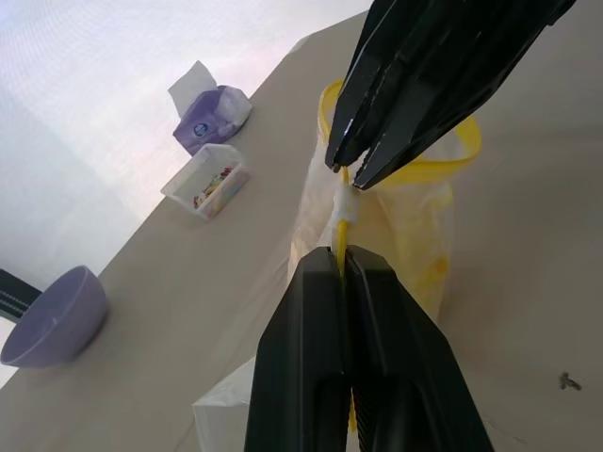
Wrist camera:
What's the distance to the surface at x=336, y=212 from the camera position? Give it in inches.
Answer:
About 3.7 inches.
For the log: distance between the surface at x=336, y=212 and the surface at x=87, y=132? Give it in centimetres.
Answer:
Around 79.2 centimetres.
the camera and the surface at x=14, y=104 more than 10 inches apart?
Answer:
yes
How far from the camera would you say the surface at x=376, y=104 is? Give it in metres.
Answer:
It's roughly 0.094 metres from the lens.
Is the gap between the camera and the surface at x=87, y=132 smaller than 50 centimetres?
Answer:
no
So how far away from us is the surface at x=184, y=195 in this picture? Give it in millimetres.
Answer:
About 510 millimetres.
